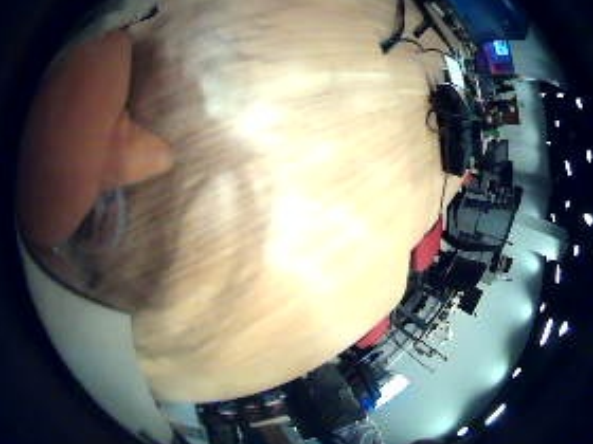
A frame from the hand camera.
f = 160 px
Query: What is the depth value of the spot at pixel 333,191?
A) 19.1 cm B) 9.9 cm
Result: B
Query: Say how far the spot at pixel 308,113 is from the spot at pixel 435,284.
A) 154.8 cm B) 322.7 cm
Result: B
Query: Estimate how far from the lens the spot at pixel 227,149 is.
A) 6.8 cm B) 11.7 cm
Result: A
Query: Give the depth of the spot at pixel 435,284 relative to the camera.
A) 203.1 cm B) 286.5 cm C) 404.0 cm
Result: A
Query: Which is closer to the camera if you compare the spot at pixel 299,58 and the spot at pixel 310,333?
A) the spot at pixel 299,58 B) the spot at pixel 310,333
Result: A
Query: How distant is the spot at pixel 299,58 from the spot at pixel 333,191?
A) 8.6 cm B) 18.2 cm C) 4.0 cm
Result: A
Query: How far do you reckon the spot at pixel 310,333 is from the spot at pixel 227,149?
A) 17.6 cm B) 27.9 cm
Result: A
